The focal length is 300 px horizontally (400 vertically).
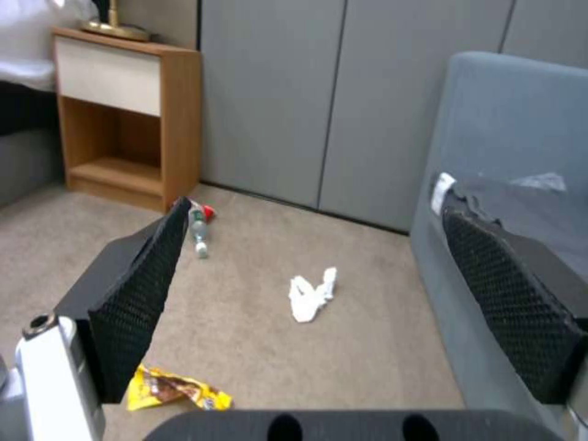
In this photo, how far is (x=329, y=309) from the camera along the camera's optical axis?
0.835 meters

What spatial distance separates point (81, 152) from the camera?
3.803 ft

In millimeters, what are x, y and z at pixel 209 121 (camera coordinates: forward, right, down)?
(1312, -374, -336)

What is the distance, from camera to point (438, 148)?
1042 mm

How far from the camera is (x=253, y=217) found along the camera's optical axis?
1.197 m

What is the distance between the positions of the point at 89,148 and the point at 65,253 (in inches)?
19.11

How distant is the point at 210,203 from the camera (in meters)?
1.245

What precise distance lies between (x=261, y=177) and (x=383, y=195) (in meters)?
0.533

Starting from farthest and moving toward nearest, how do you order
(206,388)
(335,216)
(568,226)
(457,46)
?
(335,216)
(457,46)
(568,226)
(206,388)

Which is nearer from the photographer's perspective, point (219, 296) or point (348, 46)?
point (219, 296)

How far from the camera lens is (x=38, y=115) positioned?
3.425ft

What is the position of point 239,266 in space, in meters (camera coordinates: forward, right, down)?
(0.926, -0.170, 0.100)

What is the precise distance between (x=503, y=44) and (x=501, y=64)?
21.9cm

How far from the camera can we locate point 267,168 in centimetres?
132.9

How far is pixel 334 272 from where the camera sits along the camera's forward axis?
2.947 ft

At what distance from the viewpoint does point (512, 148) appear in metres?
0.942

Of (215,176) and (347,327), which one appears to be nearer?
(347,327)

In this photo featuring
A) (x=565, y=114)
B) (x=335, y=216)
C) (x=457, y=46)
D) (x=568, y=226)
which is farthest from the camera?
(x=335, y=216)

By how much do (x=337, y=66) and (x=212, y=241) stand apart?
69.7 cm

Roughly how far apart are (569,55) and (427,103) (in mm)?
471

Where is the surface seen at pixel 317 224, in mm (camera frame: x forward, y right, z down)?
(1239, 94, 5)

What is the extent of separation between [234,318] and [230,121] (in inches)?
29.96
